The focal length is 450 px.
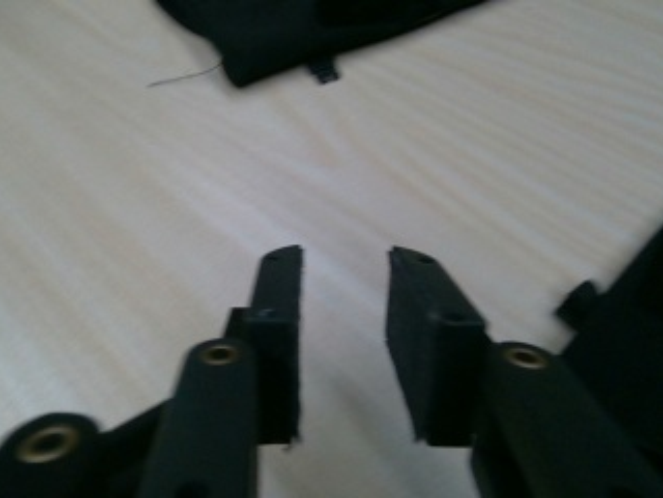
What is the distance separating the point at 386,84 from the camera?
0.20 meters

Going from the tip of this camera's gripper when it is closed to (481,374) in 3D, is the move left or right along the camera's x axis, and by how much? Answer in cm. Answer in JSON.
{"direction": "right", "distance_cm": 2.3}

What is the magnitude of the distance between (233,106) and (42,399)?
131 mm

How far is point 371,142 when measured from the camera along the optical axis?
18.7cm

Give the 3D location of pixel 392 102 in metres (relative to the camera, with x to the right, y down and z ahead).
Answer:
(0.026, -0.064, 0.199)

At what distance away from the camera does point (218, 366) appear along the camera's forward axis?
0.221 feet

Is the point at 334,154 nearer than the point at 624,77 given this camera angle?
Yes

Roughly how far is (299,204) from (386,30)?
0.11 metres

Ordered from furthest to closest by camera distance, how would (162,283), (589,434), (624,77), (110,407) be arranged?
(624,77) → (162,283) → (110,407) → (589,434)

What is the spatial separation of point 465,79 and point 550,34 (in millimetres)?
59

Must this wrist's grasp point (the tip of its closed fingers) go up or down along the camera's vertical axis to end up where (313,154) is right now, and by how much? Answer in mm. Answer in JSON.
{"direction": "up", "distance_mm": 44}

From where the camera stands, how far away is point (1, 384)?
12.8cm

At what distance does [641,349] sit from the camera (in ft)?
0.45

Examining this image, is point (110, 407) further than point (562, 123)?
No

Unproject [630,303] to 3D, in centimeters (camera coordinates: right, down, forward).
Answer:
(9.2, 1.7, 14.4)

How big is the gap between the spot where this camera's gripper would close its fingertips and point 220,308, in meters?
0.05

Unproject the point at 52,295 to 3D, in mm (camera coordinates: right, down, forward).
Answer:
(-93, 16, 143)

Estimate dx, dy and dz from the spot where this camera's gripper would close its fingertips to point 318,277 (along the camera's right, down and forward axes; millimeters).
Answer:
(-6, 3, 41)

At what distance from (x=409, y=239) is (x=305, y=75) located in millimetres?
94

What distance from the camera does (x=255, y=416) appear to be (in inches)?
2.35

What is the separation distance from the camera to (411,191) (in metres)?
0.17

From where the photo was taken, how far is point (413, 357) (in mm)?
84

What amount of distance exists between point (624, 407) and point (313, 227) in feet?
0.34

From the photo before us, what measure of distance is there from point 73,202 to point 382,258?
11.6 centimetres

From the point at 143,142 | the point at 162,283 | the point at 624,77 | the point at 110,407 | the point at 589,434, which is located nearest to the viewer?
the point at 589,434

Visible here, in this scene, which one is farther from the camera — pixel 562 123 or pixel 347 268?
pixel 562 123

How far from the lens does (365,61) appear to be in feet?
0.69
